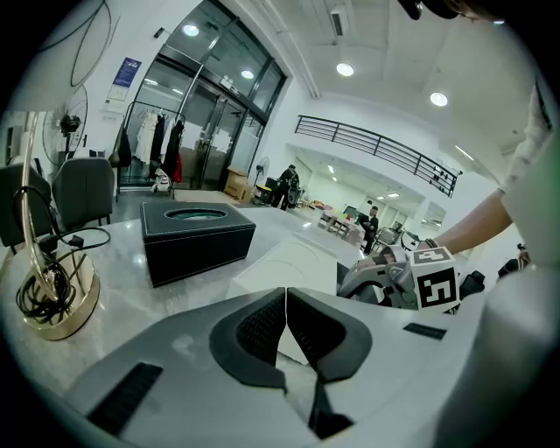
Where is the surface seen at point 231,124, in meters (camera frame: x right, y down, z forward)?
(-1.306, -2.553, 2.771)

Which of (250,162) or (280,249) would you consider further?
(250,162)

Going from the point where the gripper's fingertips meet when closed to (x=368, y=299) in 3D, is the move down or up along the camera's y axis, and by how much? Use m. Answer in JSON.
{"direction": "down", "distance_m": 0.118}

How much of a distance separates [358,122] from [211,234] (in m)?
5.548

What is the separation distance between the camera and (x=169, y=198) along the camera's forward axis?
6.339 feet

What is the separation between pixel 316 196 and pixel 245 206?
5142mm

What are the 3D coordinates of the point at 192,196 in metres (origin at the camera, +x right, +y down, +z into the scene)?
(-1.902, -0.600, 2.433)

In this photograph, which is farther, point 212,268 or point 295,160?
point 295,160

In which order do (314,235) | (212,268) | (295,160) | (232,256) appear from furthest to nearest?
(295,160)
(314,235)
(232,256)
(212,268)

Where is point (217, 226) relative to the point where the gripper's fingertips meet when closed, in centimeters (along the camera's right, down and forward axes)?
(-11.6, -5.1, 9.7)

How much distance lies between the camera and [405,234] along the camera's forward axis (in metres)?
2.836

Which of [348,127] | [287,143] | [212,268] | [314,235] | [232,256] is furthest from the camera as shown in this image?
[287,143]

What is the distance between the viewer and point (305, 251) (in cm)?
29.4

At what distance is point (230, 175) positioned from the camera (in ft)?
10.830

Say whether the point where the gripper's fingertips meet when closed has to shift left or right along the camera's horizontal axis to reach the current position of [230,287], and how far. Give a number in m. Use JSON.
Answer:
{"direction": "left", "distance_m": 0.072}

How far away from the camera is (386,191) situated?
4.605 metres

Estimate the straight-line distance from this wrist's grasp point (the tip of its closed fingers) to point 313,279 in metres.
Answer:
0.113

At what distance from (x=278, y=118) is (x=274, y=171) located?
1.883m

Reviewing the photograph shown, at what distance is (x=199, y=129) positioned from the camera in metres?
2.228

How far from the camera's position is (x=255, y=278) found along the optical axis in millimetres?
158

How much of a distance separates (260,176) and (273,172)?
0.999 meters

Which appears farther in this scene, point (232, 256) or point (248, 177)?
point (248, 177)

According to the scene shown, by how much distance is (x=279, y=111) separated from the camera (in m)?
3.427

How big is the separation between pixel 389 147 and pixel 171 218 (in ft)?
17.589

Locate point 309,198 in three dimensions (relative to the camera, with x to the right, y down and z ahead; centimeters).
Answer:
(151.9, -154.8, 746.3)

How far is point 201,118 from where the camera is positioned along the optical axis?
211.2cm

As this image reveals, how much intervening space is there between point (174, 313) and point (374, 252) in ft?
15.209
